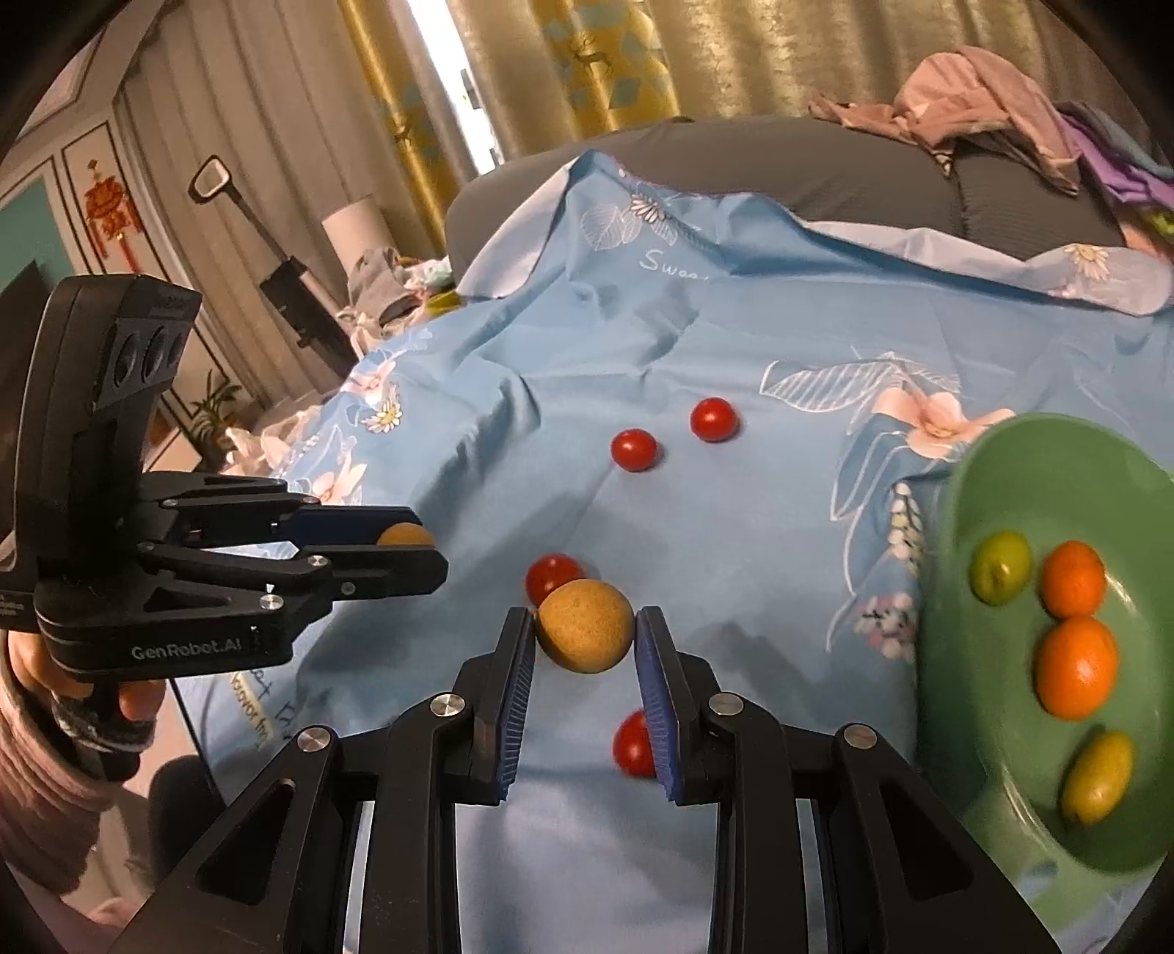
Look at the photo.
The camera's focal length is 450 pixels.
farthest of the yellow-green fruit seen at column 585, row 621 and the pale yellow fruit seen at column 401, row 534 = The pale yellow fruit
the yellow-green fruit seen at column 585, row 621 ↔ the pale yellow fruit seen at column 401, row 534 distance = 87 mm
gripper opening for the yellow-green fruit seen at column 585, row 621 = 24 mm
